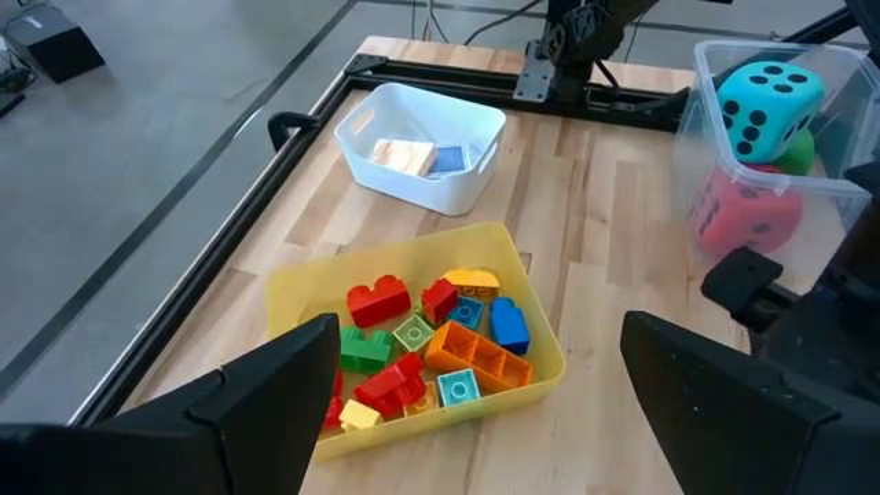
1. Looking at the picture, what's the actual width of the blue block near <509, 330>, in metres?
Roughly 0.04 m
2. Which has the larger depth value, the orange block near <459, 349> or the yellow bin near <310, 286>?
The yellow bin
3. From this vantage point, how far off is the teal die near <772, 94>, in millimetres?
Roughly 449 mm
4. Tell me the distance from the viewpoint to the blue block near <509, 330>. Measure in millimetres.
Roughly 439 mm
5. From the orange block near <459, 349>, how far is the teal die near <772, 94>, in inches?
Roughly 16 in
